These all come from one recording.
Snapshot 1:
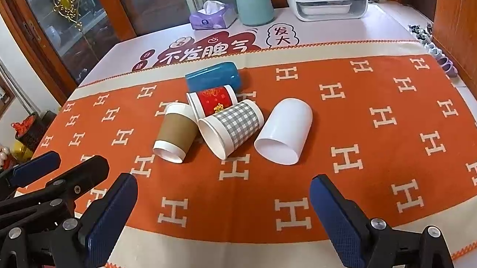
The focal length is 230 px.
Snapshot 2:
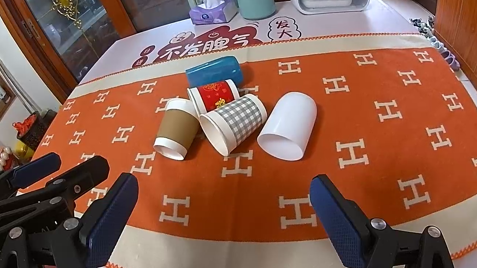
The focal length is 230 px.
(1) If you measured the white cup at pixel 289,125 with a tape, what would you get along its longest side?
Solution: 4.1 inches
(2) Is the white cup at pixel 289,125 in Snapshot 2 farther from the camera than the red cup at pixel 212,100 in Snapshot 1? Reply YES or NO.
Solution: NO
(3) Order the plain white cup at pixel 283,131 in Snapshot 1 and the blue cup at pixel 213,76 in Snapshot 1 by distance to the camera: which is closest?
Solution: the plain white cup
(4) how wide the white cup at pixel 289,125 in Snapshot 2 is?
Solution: 2.6 inches
